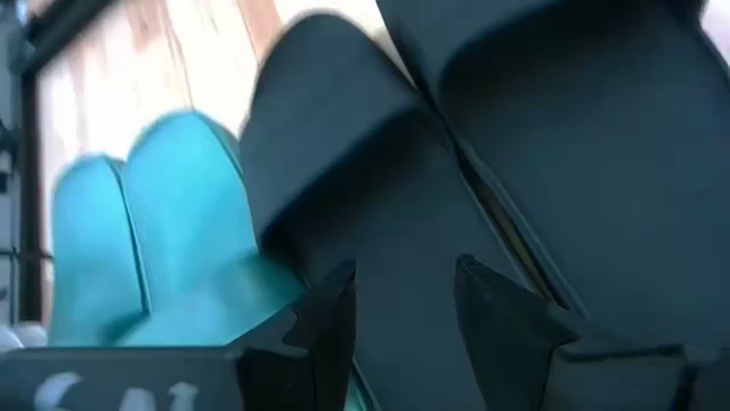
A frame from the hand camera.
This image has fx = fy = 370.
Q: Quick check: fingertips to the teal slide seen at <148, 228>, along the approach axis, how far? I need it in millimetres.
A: 102 mm
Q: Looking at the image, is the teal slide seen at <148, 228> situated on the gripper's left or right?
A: Left
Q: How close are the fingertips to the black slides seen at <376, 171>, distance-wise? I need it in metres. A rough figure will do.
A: 0.06 m
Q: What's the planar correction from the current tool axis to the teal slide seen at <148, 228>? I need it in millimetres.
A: Left: 140 mm, down: 29 mm
